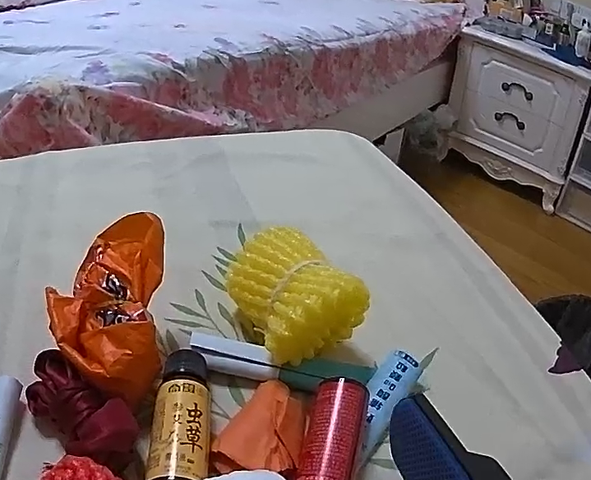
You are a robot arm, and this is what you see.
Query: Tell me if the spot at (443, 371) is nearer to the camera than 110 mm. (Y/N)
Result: N
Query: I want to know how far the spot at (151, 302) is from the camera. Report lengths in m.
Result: 0.270
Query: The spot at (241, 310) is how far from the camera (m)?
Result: 0.275
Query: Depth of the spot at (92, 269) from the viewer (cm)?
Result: 22.6
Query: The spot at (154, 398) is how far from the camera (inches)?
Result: 8.2
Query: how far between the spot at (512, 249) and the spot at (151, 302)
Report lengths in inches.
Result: 59.9
